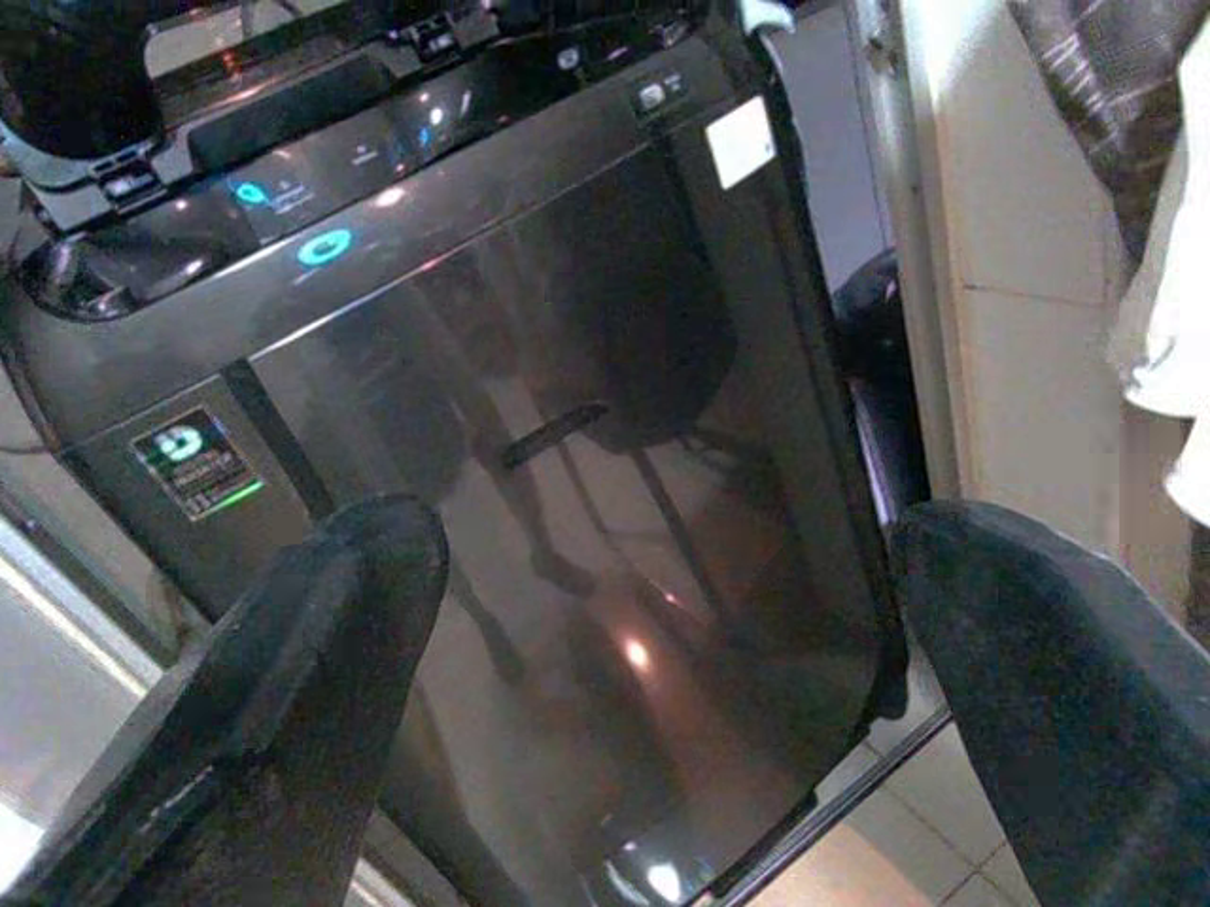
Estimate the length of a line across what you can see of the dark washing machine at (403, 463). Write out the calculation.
True size ~ 58.3 cm
Edge pixels: (121, 524), (836, 372)
Size in pixels = sqrt((836 - 121)**2 + (524 - 372)**2) = 731 px
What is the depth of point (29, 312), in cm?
40.7
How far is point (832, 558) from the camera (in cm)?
78.8
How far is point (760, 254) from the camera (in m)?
0.611
